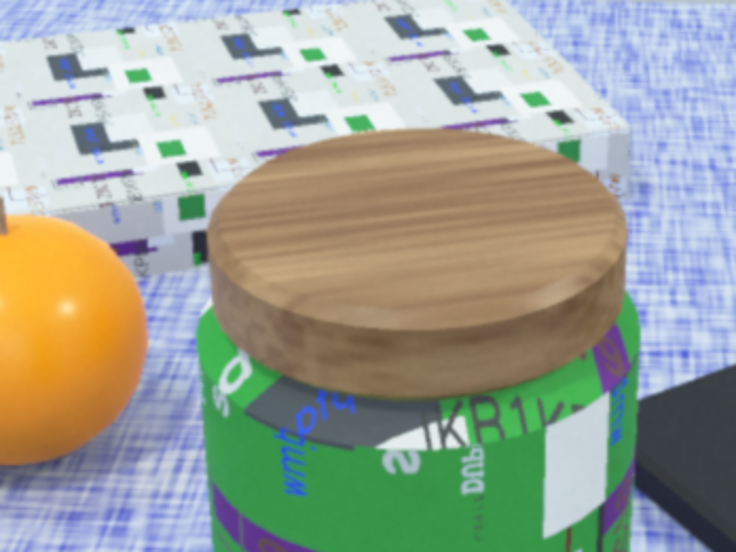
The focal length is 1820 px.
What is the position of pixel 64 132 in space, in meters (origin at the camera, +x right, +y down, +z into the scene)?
(-0.099, -0.047, 0.608)

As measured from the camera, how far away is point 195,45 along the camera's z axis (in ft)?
2.202

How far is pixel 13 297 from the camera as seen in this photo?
45.7 cm

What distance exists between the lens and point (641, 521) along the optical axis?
1.509ft

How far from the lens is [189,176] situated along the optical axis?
1.893 ft

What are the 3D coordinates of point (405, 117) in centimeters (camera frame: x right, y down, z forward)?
(1.2, -5.3, 61.3)

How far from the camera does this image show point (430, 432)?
260 mm

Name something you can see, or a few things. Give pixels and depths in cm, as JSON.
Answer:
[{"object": "book", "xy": [248, 100], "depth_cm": 62.7}, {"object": "jar", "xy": [419, 432], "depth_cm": 26.0}]

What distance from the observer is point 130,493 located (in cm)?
47.9

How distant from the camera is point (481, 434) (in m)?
0.260

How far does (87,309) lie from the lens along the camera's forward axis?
0.464 meters
